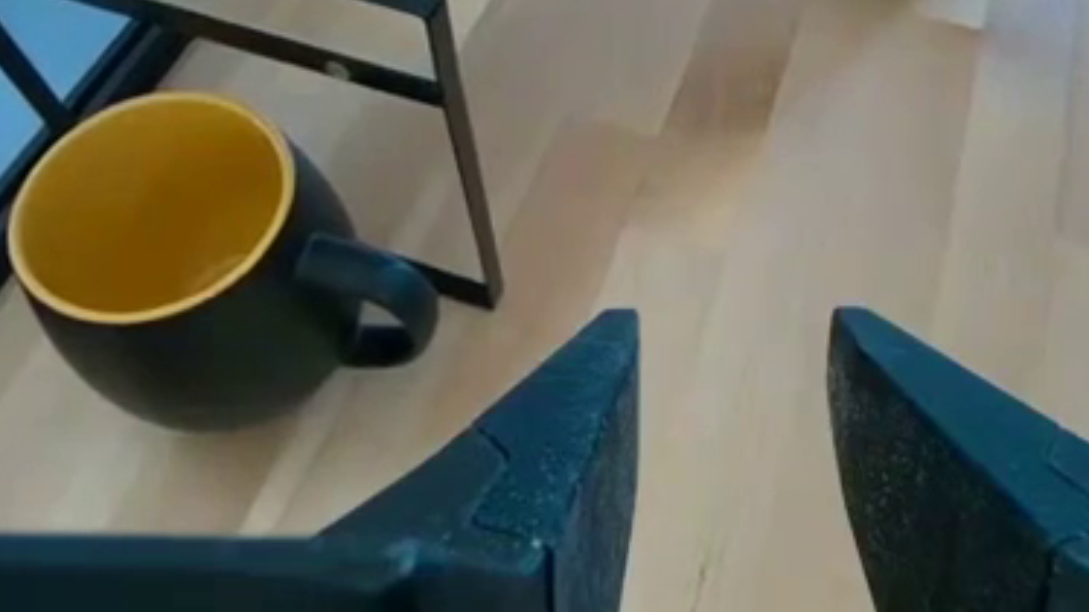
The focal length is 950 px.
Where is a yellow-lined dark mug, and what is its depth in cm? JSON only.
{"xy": [152, 231], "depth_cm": 33.9}
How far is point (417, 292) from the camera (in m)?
0.319
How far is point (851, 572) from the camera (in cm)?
34.5
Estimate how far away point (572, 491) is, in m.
0.064
